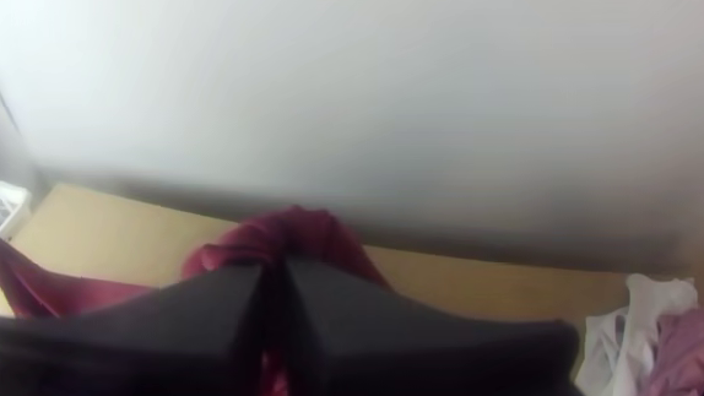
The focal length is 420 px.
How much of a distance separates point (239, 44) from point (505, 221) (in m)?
0.498

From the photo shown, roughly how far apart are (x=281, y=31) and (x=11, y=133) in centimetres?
100.8

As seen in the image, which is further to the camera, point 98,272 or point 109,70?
point 109,70

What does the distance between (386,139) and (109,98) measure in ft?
1.768

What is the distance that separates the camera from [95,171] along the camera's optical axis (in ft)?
2.988

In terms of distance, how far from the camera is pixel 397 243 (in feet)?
2.533

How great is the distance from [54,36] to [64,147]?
1.175ft

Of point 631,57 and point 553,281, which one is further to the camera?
point 553,281

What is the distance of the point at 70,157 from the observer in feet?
2.977

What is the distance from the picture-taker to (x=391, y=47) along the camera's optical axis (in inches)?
19.86

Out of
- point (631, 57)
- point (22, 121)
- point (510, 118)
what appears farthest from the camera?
point (22, 121)

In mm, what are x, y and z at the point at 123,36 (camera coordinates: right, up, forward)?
(-376, 268, 590)

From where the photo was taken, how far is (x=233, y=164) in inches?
29.19

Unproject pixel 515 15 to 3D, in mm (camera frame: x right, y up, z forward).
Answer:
(198, 203, 432)

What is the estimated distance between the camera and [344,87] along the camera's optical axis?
56.7 cm

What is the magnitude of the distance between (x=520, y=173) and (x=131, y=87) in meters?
0.674

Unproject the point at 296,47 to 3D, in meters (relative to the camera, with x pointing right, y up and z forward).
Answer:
(-0.072, 0.202, 0.537)

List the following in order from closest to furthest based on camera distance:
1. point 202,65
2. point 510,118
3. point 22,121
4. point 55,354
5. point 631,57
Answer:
point 55,354
point 631,57
point 510,118
point 202,65
point 22,121

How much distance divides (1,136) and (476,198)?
4.429 feet

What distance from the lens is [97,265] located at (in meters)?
0.596

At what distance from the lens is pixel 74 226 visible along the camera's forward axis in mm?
660

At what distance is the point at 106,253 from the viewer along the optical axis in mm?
616

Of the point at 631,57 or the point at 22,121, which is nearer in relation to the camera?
the point at 631,57
